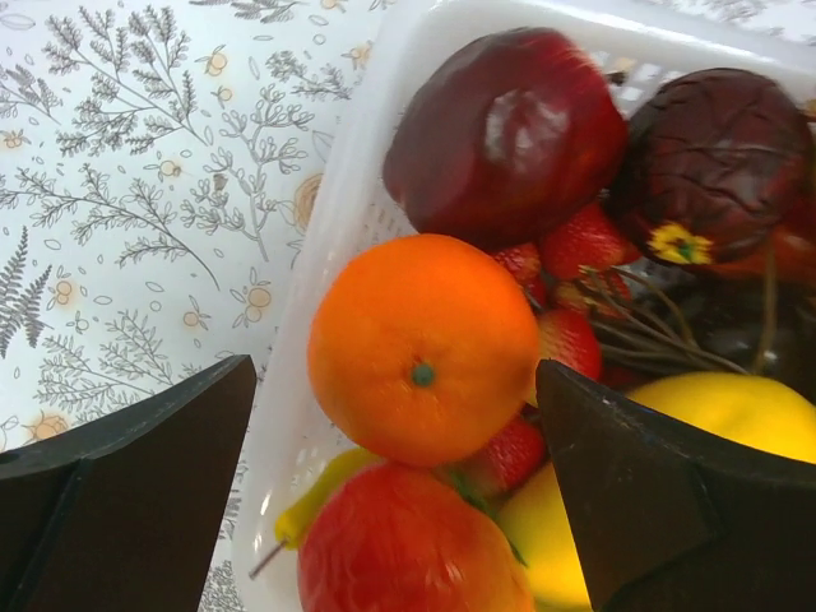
(1) When pixel columns are numbered from the left, which object has the smaller column index, the yellow fruit at x=752, y=411 or the orange at x=423, y=343?
Solution: The orange
(2) Which side of the orange at x=423, y=343 needs a block so the yellow fruit at x=752, y=411 can't slide sideways into it, left or right, from the camera's view?
Solution: Right
